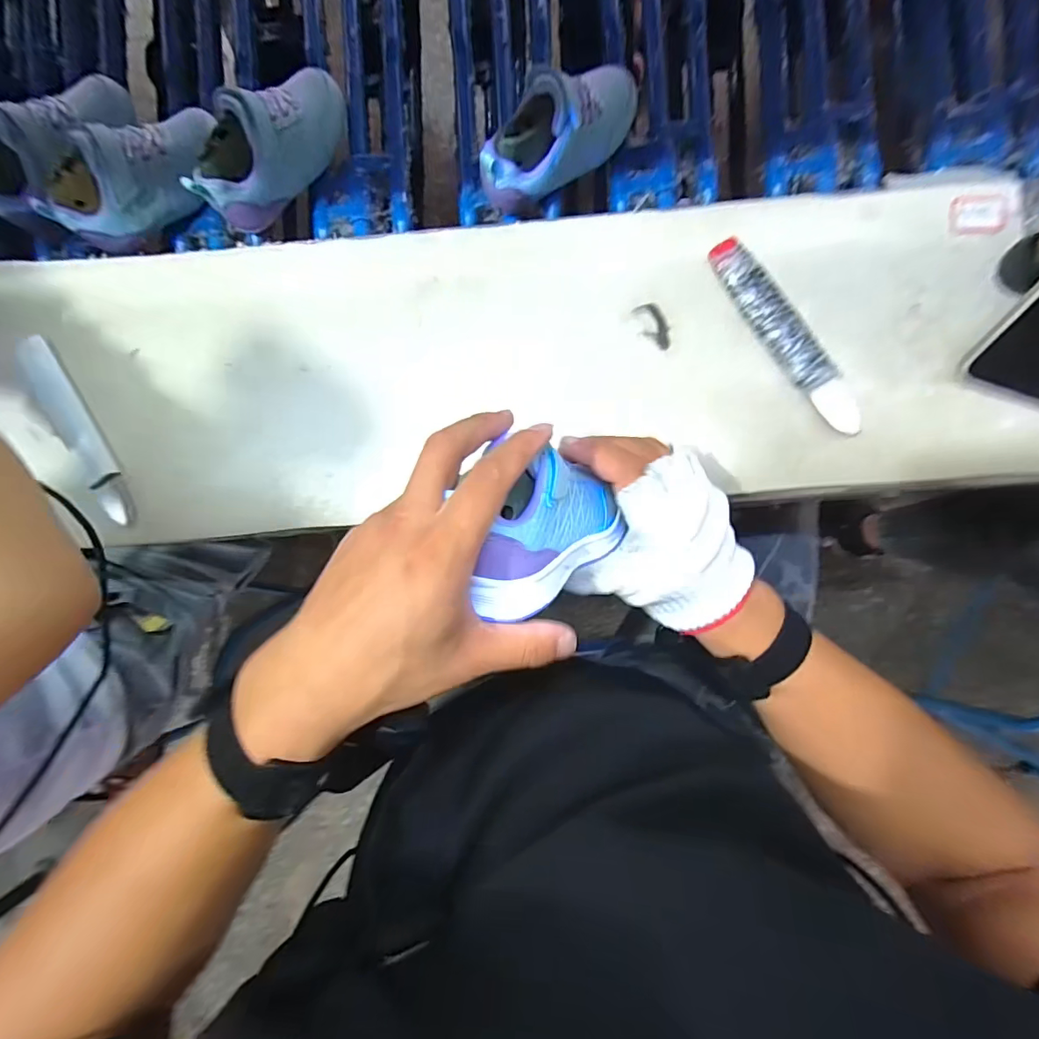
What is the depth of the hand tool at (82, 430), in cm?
39.9
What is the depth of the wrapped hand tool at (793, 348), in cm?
36.3
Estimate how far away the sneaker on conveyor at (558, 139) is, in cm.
41.5
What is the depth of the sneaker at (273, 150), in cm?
42.7
